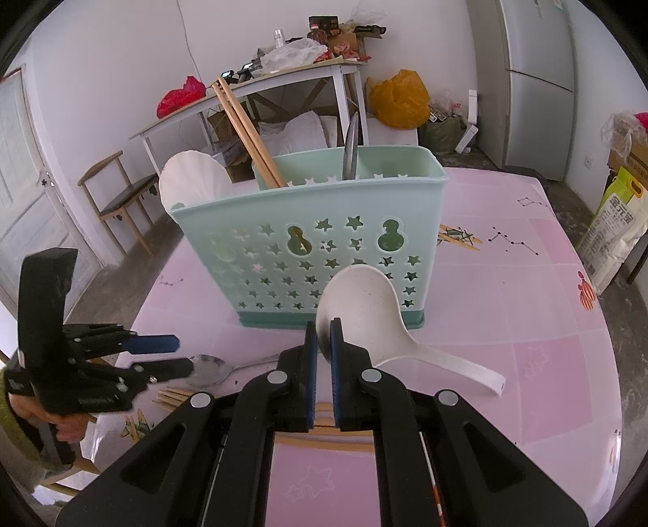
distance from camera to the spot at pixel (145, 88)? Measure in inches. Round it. 49 in
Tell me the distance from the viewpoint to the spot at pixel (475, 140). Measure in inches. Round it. 61 in
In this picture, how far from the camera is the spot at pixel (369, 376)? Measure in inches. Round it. 3 in
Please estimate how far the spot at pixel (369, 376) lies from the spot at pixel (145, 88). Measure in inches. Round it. 94 in
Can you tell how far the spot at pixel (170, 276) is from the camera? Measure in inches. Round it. 13 in
